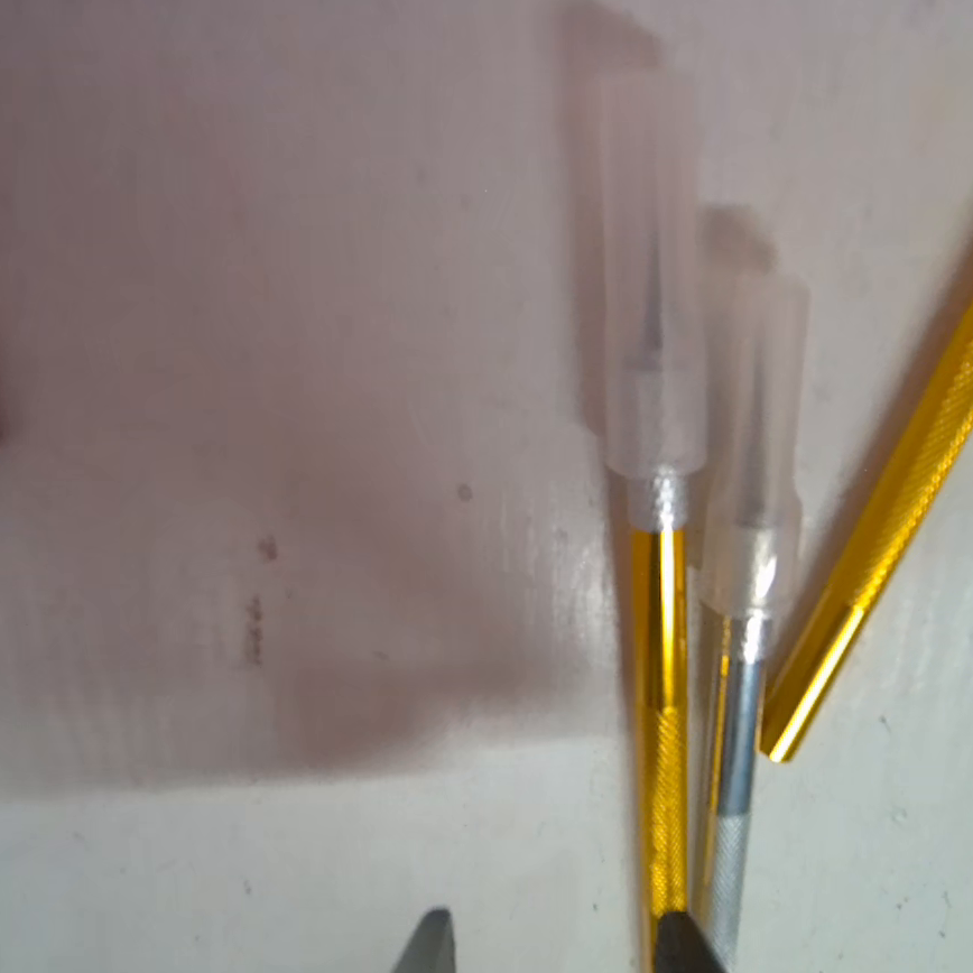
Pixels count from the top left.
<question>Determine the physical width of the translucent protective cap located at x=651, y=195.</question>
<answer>Around 1.1 cm across.</answer>
